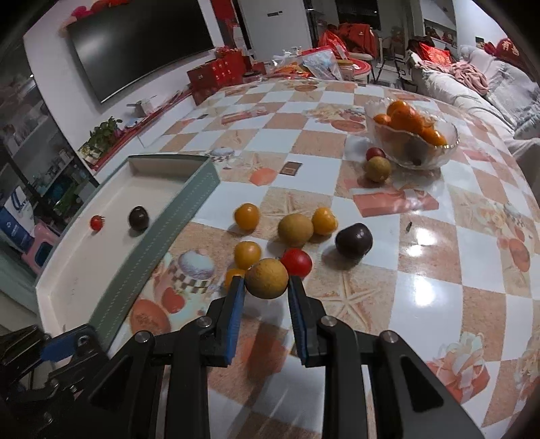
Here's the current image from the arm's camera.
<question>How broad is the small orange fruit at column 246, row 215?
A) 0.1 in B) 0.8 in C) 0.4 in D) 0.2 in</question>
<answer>B</answer>
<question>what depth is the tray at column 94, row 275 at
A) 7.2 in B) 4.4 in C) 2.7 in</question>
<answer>A</answer>
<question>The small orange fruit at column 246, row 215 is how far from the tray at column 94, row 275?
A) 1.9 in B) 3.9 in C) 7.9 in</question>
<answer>C</answer>
